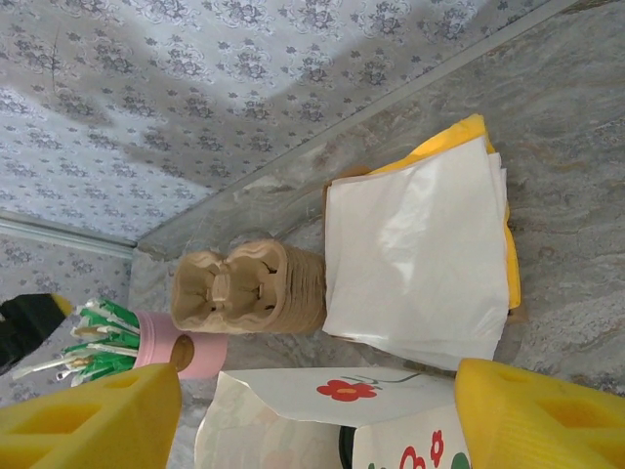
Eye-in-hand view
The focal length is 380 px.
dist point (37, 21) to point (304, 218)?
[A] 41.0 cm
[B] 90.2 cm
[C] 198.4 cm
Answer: [A]
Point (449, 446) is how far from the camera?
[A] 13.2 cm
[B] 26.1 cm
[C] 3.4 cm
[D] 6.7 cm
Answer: [B]
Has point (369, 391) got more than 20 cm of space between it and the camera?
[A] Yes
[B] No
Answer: [A]
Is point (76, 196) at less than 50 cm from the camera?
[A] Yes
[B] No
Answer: [B]
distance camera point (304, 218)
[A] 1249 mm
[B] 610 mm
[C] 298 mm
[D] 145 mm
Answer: [B]
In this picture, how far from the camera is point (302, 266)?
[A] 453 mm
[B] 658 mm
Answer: [A]
